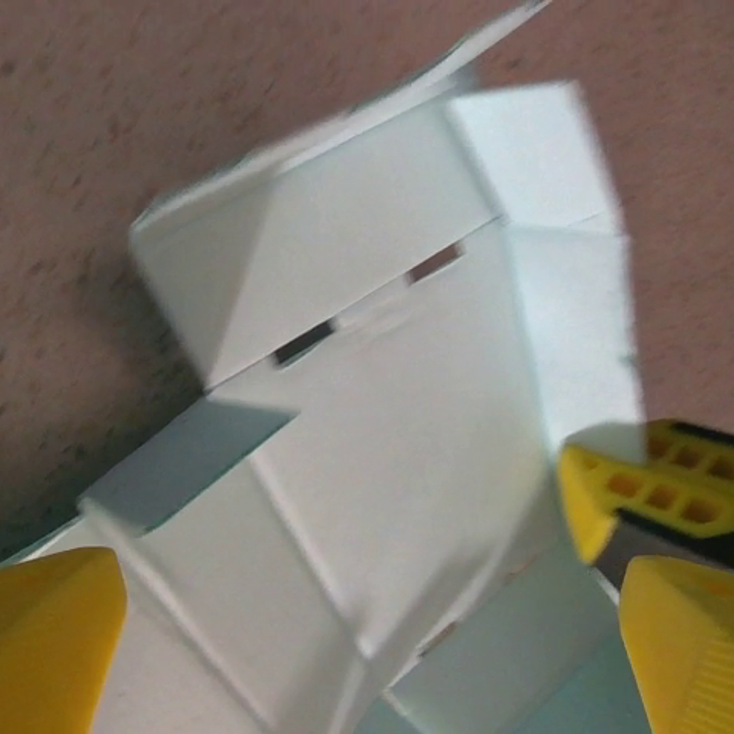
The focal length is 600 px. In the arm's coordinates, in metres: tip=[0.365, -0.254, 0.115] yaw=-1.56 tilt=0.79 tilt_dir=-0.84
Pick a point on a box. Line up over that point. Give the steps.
Box: pixel (395, 298)
Spot straight below the gripper: (160, 485)
Offset right in the picture: about 0.050 m
Offset up in the picture: about 0.054 m
Picture right, in the arm's axes = (cos(yaw), sin(yaw)) = (cos(-1.56), sin(-1.56)) = (0.011, -1.000)
Picture up, in the arm's axes = (-sin(yaw), cos(yaw)) = (1.000, 0.011)
Move = offset right * picture right + offset up * picture up = 0.050 * (0.011, -1.000) + 0.054 * (1.000, 0.011) = (0.055, -0.049) m
Goal = tip + move = (0.365, -0.254) + (0.055, -0.049) = (0.420, -0.303) m
Distance to move = sqrt(0.055^2 + (-0.049)^2) = 0.074 m
Lined up before moving (within 0.02 m)? 0.074 >= 0.02, so no
